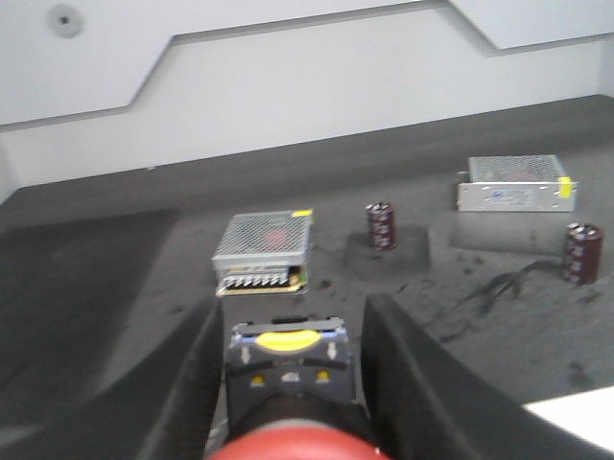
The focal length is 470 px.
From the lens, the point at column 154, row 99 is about 91 centimetres away.
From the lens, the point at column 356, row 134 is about 100 centimetres away.
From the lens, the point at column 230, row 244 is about 53 centimetres away.
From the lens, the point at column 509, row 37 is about 94 centimetres away.
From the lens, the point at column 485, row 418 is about 7 centimetres away.
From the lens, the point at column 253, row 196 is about 76 centimetres away.
